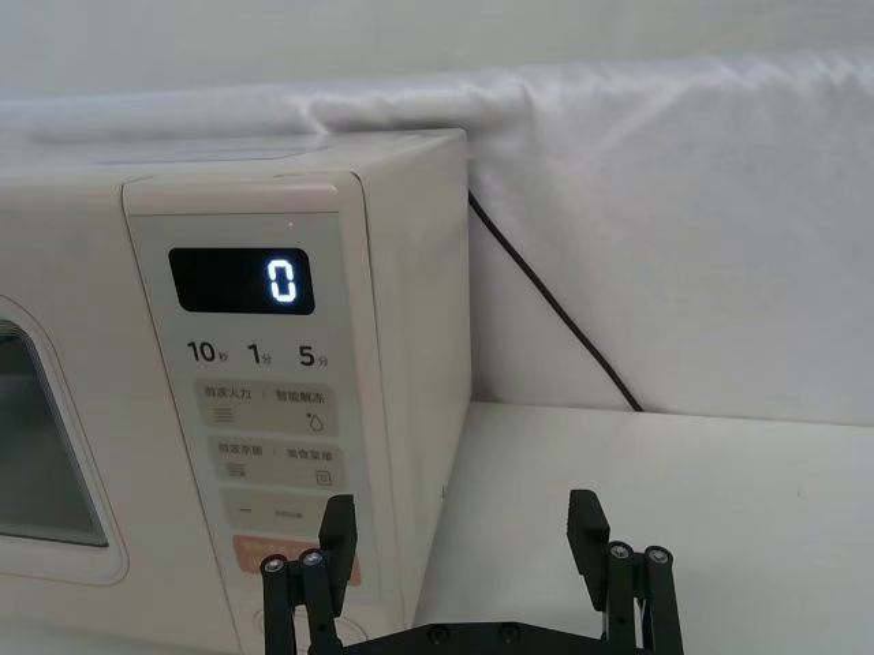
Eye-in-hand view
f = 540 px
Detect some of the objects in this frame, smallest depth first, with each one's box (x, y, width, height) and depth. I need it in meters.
white microwave oven: [0, 130, 470, 524], 0.199 m
white cloth curtain: [0, 50, 874, 374], 0.414 m

